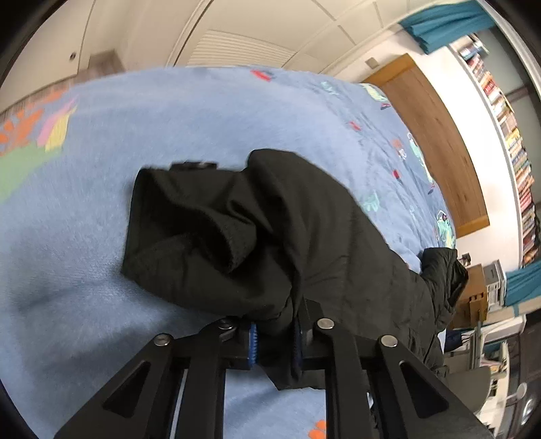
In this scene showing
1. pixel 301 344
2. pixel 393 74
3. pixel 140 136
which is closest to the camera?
pixel 301 344

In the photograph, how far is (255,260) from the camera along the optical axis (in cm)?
9.6

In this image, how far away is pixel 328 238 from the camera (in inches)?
5.39

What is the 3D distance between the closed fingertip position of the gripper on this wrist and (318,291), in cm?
3.0

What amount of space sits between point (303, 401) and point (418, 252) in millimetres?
537

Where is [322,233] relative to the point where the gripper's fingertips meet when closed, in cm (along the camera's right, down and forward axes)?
(3.1, -3.2, 0.2)

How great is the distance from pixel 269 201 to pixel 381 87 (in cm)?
169.7

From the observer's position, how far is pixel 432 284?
0.415 meters

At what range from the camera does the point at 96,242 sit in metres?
0.083

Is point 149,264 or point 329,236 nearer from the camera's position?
point 149,264

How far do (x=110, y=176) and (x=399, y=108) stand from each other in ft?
5.685

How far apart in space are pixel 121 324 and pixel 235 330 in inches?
2.49

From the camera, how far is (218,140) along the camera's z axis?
6.17 inches

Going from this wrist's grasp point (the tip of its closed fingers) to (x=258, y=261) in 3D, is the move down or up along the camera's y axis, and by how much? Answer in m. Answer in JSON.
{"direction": "up", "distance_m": 0.020}

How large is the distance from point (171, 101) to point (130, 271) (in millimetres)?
156

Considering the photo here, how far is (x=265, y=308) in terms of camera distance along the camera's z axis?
8.1 cm

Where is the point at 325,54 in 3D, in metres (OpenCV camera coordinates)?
(0.345, -1.184, 1.005)

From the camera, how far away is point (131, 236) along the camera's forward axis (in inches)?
3.72

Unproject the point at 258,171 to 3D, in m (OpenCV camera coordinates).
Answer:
(-0.008, -0.032, 0.109)

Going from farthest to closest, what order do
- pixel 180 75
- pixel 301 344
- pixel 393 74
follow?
pixel 393 74, pixel 180 75, pixel 301 344

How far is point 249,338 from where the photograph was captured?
0.076 metres

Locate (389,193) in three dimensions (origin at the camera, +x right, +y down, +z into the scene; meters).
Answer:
(0.294, -0.094, 0.470)

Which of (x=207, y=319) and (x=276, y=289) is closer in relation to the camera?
(x=276, y=289)

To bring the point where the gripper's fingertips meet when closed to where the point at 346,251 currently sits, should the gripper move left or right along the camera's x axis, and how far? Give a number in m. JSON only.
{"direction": "right", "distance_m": 0.056}

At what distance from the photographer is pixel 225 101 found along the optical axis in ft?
0.590

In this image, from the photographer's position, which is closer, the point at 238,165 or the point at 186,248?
the point at 186,248
